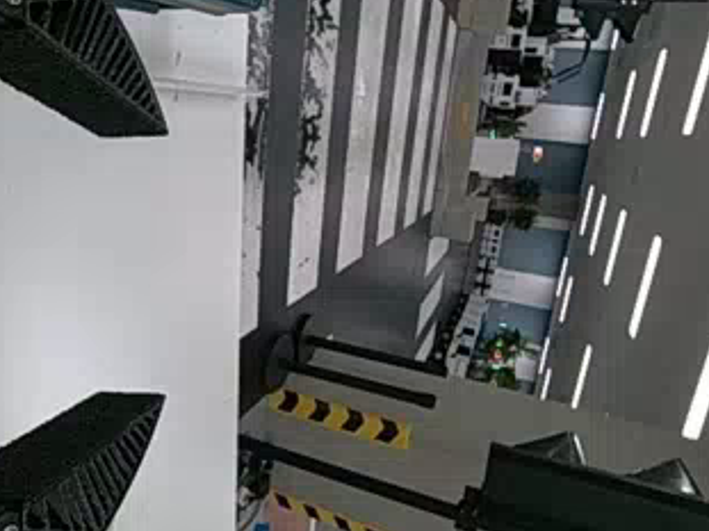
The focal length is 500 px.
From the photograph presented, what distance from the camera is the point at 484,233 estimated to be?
14.944 metres

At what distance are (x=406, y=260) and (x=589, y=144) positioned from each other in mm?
10420

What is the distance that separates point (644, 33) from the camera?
9.019 meters

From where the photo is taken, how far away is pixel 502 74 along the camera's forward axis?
27.484 ft

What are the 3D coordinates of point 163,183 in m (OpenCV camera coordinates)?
(-0.209, -0.090, 0.535)

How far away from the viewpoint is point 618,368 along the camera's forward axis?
20.756 ft

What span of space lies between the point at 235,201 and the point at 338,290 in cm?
286.8

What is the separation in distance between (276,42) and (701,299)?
406.5cm

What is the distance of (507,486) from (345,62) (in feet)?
7.670

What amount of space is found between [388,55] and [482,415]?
100.27 inches

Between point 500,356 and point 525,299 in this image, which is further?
point 525,299

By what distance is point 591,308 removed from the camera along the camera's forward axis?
8877mm

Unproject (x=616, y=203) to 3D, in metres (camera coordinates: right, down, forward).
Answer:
(4.575, -1.077, 8.708)

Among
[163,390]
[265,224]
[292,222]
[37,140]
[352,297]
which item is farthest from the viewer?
[352,297]

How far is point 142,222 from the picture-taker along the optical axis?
51.6cm

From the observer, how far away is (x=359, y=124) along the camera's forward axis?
328.2 cm

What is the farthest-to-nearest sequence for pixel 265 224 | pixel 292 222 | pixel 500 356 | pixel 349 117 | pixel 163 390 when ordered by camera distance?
pixel 500 356 → pixel 349 117 → pixel 292 222 → pixel 265 224 → pixel 163 390

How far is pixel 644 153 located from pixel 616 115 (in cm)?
351.3

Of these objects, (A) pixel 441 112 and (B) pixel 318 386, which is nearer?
(B) pixel 318 386

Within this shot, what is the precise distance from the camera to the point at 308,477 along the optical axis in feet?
9.108

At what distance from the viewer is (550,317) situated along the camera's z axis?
1461.8 centimetres

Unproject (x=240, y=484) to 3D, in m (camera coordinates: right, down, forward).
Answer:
(-0.580, 1.114, 2.493)
